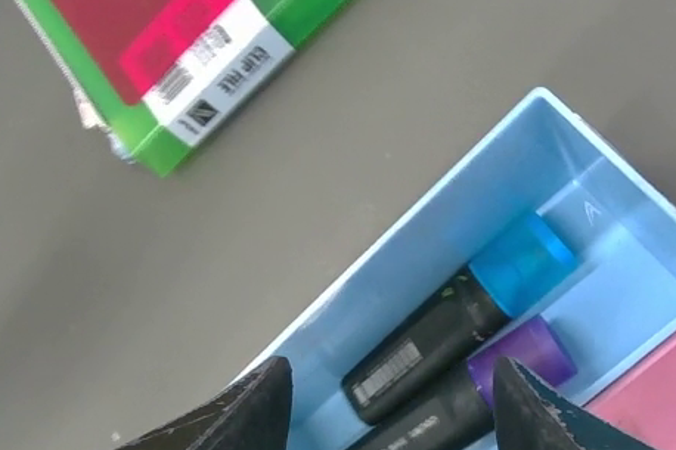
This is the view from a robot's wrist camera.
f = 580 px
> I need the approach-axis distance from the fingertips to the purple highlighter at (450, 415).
0.022 meters
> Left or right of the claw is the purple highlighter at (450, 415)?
Right
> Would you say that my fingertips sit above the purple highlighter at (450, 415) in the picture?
Yes
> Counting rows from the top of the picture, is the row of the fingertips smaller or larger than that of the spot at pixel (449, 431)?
Smaller
